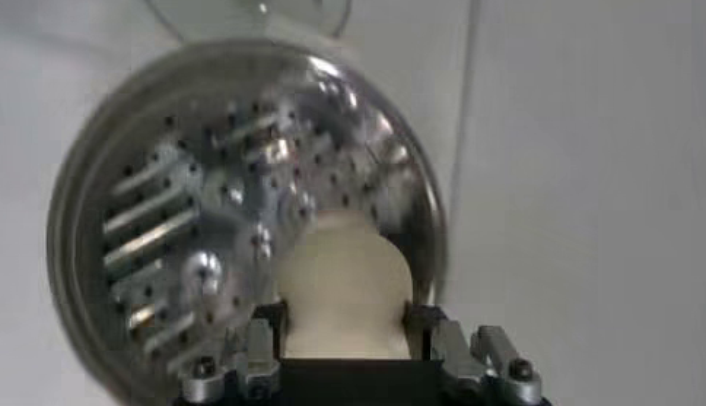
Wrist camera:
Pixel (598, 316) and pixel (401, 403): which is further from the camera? Pixel (598, 316), it's more distant.
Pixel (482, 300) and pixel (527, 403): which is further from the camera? Pixel (482, 300), it's more distant.
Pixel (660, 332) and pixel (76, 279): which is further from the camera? Pixel (660, 332), it's more distant.
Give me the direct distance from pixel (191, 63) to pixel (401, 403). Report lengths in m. Roughly 0.287 m in a straight line.
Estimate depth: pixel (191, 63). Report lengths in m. It's roughly 0.341 m from the lens.
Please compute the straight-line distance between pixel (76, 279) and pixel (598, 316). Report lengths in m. Approximately 0.433 m.
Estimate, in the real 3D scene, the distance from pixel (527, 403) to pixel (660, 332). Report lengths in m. 0.305 m
